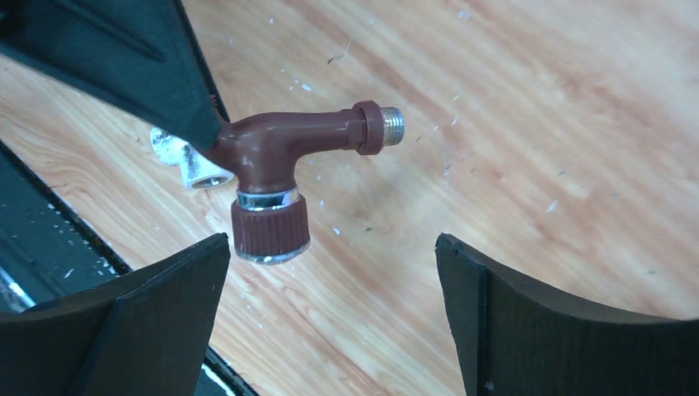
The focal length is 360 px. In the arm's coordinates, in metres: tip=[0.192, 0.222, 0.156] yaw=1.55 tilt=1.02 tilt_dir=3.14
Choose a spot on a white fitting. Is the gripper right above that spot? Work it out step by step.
White fitting: pixel (204, 175)
Spot straight below the gripper: (344, 246)
Gap right in the picture: about -0.102 m
Gap up in the picture: about 0.051 m
Picture right, in the arm's axes = (cos(yaw), sin(yaw)) = (cos(1.55), sin(1.55)) = (0.021, 1.000)
Picture up, in the arm's axes = (-sin(yaw), cos(yaw)) = (-1.000, 0.021)
Move = gap right * picture right + gap up * picture up = -0.102 * (0.021, 1.000) + 0.051 * (-1.000, 0.021) = (-0.053, -0.101) m
Target = tip + move = (0.192, 0.222) + (-0.053, -0.101) = (0.139, 0.121) m
Length of the move = sqrt((-0.053)^2 + (-0.101)^2) = 0.114 m
Lined up (within 0.02 m)? 0.114 >= 0.02, so no
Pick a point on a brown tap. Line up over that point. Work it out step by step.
Brown tap: pixel (260, 144)
Spot straight below the gripper: (344, 246)
Gap right in the picture: about -0.027 m
Gap up in the picture: about 0.036 m
Picture right, in the arm's axes = (cos(yaw), sin(yaw)) = (cos(1.55), sin(1.55)) = (0.021, 1.000)
Picture up, in the arm's axes = (-sin(yaw), cos(yaw)) = (-1.000, 0.021)
Move = gap right * picture right + gap up * picture up = -0.027 * (0.021, 1.000) + 0.036 * (-1.000, 0.021) = (-0.037, -0.026) m
Target = tip + move = (0.192, 0.222) + (-0.037, -0.026) = (0.155, 0.196) m
Length of the move = sqrt((-0.037)^2 + (-0.026)^2) = 0.045 m
Lined up already (within 0.02 m)? 0.045 >= 0.02, so no
